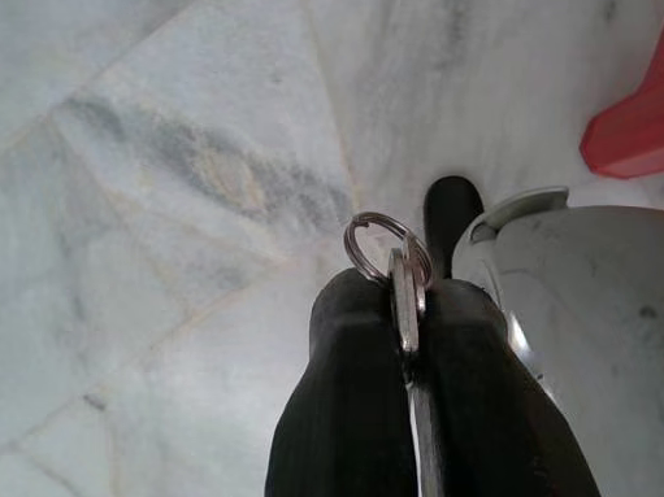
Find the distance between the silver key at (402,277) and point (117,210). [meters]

0.663 meters

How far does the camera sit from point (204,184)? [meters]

0.661 meters

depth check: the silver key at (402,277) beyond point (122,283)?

no

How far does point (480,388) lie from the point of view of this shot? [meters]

0.064 meters

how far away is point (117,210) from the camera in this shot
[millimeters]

683 millimeters

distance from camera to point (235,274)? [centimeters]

66.3 centimeters

